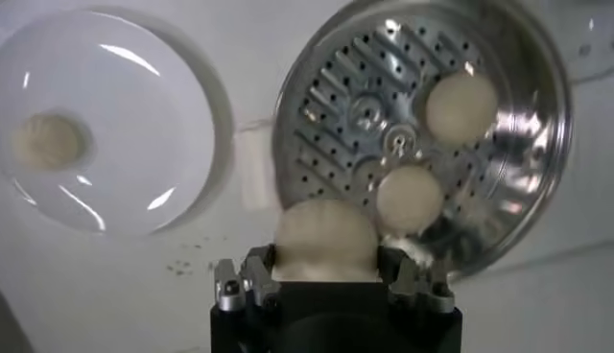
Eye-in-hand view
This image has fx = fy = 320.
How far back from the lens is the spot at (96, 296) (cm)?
Approximately 53.9 centimetres.
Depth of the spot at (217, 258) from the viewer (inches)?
Approximately 21.3 inches.
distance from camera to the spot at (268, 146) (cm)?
Approximately 29.7 centimetres.
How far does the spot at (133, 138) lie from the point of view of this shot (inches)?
Approximately 18.7 inches.
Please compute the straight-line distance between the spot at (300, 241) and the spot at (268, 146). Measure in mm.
Approximately 113 millimetres.
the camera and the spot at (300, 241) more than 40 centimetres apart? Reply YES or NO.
NO.
